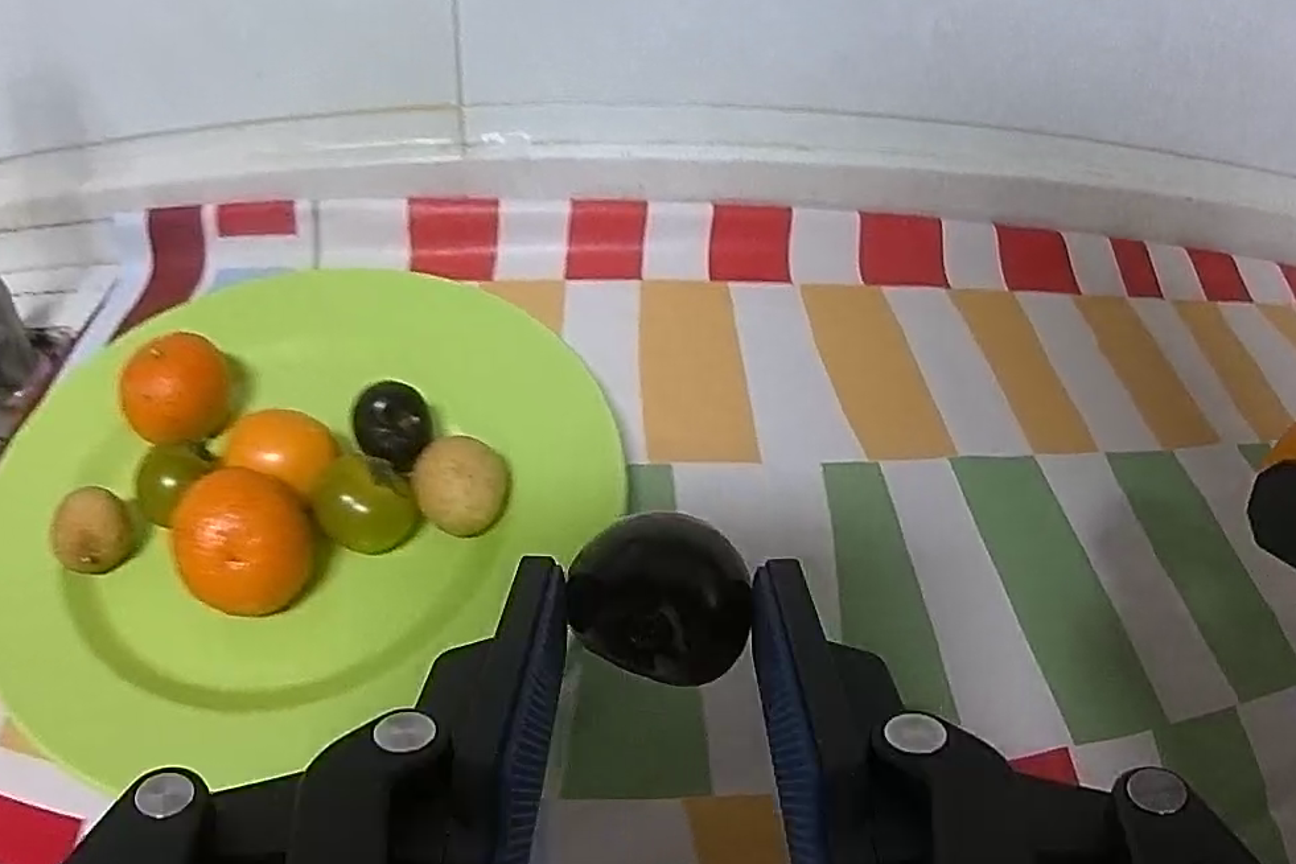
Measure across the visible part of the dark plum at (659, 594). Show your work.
Physical size ≈ 2.8 cm
Edges: (659, 511), (659, 683)
Size in the image = 683 - 511 = 172 px
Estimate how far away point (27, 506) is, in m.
0.207
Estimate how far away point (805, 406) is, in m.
0.293
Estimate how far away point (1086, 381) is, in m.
0.313
